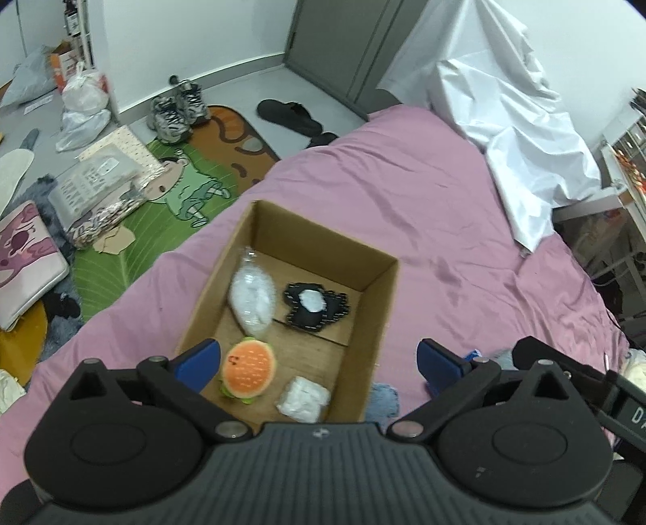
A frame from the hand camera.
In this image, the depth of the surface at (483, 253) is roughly 43.7 cm.
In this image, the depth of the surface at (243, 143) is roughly 100.1 cm.
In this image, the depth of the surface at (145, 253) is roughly 74.3 cm.
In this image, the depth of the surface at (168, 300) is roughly 29.1 cm.
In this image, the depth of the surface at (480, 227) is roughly 46.0 cm.
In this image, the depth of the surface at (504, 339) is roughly 37.2 cm.
